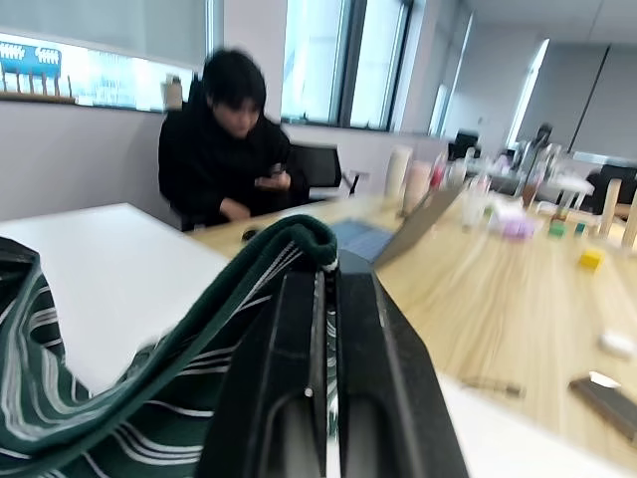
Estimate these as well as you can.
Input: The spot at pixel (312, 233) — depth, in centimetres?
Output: 8.4
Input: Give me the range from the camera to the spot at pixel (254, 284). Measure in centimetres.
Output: 8.8
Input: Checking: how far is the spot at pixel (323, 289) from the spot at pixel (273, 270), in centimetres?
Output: 2.0
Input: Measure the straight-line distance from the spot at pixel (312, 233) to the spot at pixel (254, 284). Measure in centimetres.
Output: 2.3
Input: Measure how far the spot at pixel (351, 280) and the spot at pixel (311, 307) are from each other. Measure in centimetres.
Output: 1.4
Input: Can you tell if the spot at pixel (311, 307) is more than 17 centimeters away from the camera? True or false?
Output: false
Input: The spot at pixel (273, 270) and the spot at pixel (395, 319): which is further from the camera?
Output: spot at pixel (273, 270)
